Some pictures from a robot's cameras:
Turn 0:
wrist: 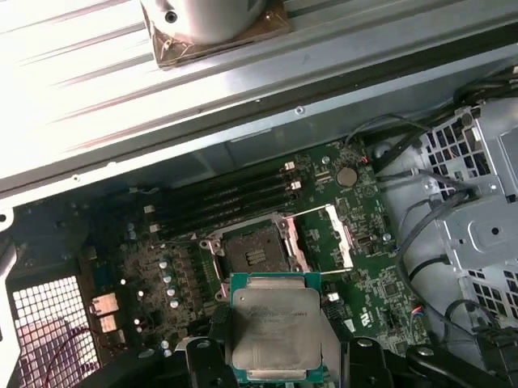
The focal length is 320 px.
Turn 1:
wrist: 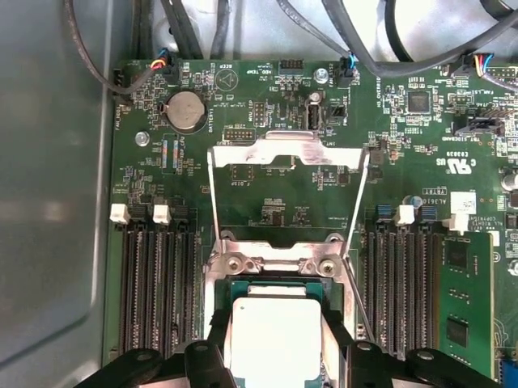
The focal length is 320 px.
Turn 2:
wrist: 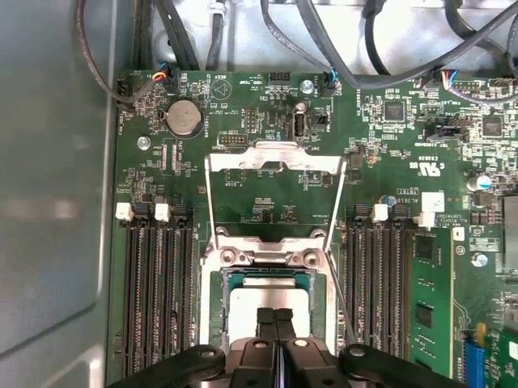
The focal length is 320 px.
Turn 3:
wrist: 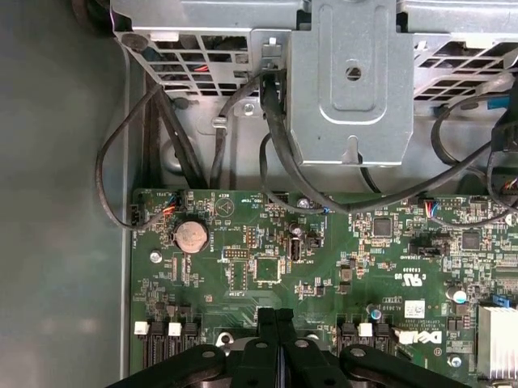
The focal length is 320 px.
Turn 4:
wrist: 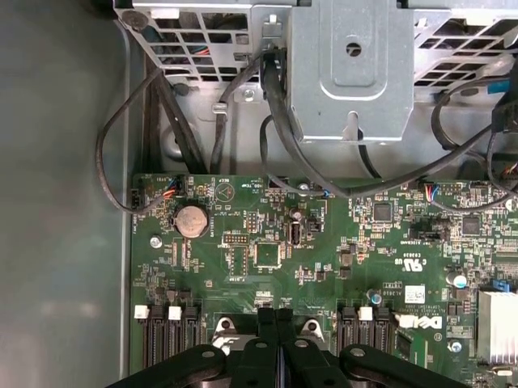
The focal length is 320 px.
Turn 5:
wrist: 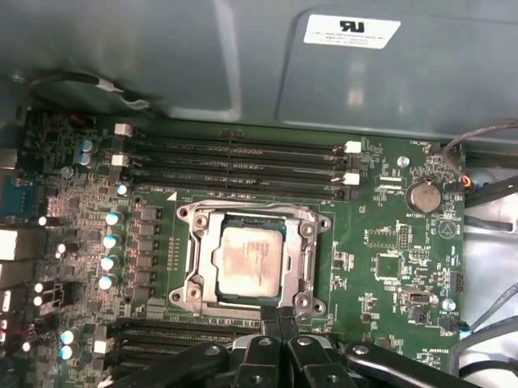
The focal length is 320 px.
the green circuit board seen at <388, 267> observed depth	0.215 m
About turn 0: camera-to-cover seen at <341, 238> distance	0.327 m
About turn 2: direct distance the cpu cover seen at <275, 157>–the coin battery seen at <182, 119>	0.070 m
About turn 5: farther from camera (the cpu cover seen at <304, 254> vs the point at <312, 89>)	the cpu cover seen at <304, 254>
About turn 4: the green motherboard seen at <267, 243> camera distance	0.207 m
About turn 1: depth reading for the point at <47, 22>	0.123 m
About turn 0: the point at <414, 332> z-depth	0.321 m
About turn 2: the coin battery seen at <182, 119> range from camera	0.181 m
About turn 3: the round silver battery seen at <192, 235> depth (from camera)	0.202 m
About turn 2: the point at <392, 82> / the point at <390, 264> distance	0.102 m
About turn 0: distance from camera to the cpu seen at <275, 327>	0.155 m
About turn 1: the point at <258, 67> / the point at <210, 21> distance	0.051 m
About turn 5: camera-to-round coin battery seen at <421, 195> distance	0.212 m
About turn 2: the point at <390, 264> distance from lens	0.179 m
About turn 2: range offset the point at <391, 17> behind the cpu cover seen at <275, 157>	0.062 m
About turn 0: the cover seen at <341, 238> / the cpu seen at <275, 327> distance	0.189 m
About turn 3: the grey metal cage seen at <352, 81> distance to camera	0.125 m
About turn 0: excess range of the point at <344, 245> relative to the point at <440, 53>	0.137 m
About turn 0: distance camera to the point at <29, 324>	0.228 m
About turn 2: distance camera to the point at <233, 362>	0.105 m
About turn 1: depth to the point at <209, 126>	0.171 m
